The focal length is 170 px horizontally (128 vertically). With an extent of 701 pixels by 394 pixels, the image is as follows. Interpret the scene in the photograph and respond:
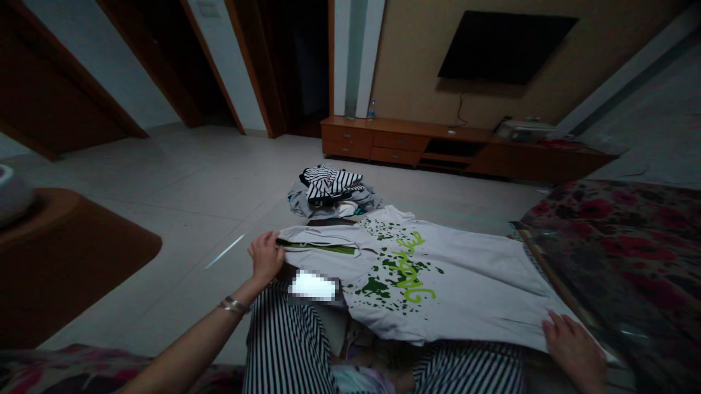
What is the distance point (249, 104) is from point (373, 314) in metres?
2.745

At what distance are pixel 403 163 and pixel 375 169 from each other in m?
0.311

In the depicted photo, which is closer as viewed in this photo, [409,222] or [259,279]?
[259,279]

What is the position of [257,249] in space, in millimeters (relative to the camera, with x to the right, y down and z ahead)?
(-235, 151, 420)

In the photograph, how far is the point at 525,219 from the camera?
3.808 feet

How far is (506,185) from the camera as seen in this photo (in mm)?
1732

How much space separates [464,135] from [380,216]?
162.8cm

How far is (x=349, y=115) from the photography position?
181.2 cm

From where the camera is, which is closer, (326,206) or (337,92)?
(326,206)

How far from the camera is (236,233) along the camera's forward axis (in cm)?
101.4

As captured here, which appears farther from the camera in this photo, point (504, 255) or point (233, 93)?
point (233, 93)

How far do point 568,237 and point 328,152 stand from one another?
1870 mm

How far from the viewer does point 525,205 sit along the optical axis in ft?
5.246

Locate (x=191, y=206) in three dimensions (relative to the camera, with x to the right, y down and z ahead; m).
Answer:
(-1.164, 0.038, 1.231)

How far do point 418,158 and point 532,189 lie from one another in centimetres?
123.2

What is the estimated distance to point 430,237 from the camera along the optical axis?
0.598 meters

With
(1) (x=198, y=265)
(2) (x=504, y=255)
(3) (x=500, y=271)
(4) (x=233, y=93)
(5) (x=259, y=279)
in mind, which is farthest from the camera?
(4) (x=233, y=93)

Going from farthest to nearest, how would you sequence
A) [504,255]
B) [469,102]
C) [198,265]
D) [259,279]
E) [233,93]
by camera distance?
[233,93], [469,102], [198,265], [504,255], [259,279]

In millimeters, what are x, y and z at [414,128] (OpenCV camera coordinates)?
(600, -973, 1678)

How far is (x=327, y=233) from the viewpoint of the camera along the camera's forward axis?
22.17 inches

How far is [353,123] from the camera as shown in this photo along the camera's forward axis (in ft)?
5.704

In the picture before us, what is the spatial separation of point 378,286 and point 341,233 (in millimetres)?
223

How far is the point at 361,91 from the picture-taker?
5.374 feet
